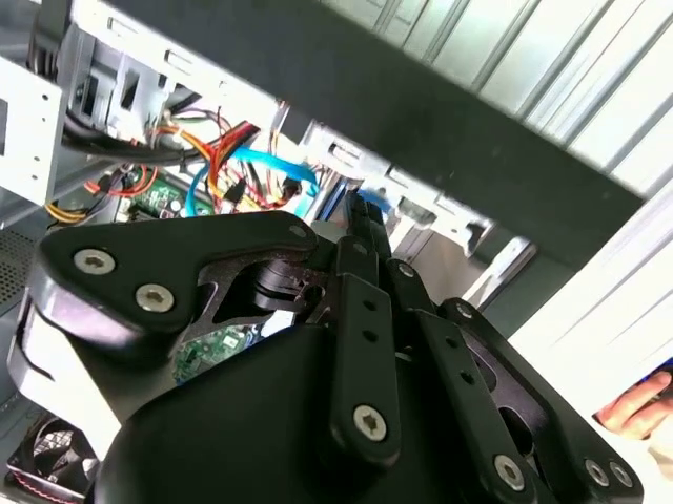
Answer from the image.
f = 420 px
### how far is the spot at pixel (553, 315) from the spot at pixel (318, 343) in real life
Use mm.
371 millimeters

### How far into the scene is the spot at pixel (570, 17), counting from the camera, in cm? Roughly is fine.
28 centimeters

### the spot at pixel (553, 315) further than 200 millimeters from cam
Yes

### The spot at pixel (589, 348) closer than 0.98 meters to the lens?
Yes

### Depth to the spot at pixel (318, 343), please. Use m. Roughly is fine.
0.09 meters

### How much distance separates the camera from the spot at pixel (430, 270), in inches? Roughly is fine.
13 inches

